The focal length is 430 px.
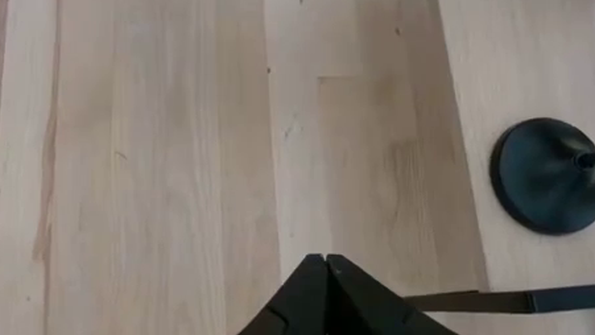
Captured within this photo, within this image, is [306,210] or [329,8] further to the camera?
[329,8]

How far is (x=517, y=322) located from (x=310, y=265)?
1.188 feet

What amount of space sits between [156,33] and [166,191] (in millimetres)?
154

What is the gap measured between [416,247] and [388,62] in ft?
0.600

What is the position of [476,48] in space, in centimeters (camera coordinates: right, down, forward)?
(11.0, -7.3, 27.1)

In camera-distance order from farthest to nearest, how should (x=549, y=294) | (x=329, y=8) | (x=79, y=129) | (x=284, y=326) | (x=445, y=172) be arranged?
(x=329, y=8) → (x=445, y=172) → (x=79, y=129) → (x=549, y=294) → (x=284, y=326)

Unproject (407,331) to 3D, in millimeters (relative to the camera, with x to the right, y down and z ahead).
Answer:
(17, 25, 64)

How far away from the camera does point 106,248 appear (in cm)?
34.3

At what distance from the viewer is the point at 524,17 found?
283mm

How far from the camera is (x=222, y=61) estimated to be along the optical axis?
1.331 ft

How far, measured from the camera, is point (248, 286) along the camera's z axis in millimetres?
352

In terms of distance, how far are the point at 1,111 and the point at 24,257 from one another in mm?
131

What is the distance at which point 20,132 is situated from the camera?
1.178 feet

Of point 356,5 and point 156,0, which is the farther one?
point 356,5

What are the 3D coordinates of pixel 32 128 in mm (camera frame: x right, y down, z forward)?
(-231, -34, 361)

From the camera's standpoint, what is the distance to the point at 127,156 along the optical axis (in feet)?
1.205

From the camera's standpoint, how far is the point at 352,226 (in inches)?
14.96

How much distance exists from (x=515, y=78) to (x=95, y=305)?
34.5cm

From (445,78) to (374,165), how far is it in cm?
14.1

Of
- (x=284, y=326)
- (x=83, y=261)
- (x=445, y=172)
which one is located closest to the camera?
(x=284, y=326)

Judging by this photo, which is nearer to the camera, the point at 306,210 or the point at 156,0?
the point at 306,210

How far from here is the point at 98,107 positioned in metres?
0.375

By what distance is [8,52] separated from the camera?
37.7cm
